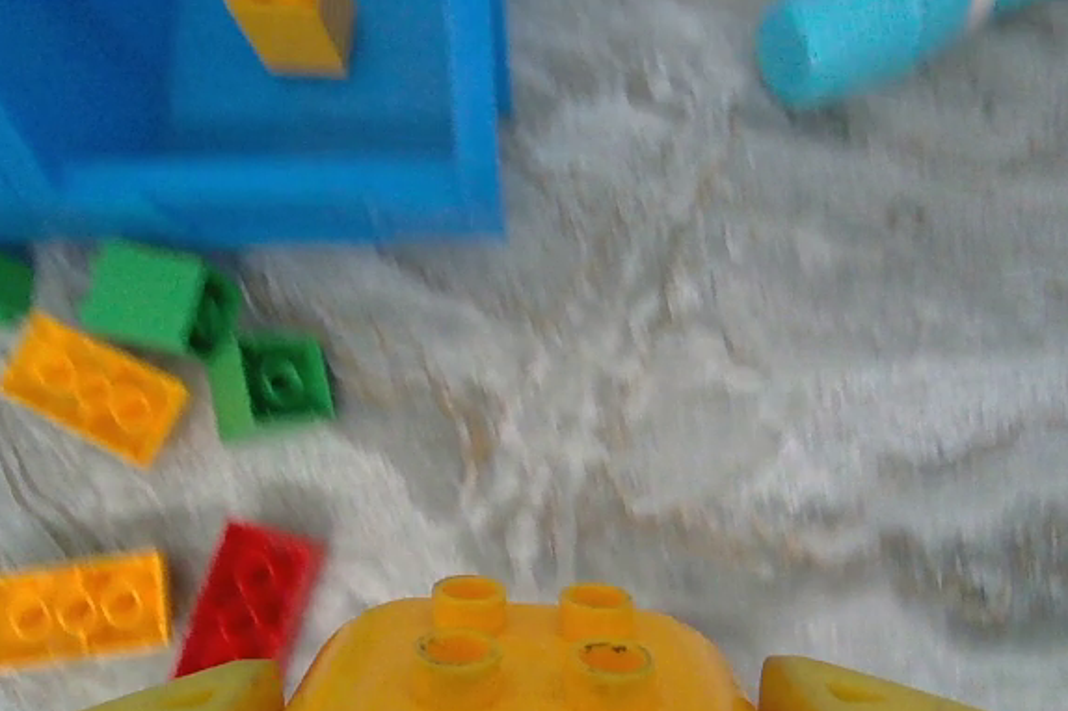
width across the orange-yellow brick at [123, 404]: 3.2 centimeters.
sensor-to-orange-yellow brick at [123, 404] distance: 25.4 centimeters.
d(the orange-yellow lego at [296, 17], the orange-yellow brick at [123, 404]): 14.8 centimeters.
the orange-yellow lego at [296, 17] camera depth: 25.2 centimeters.
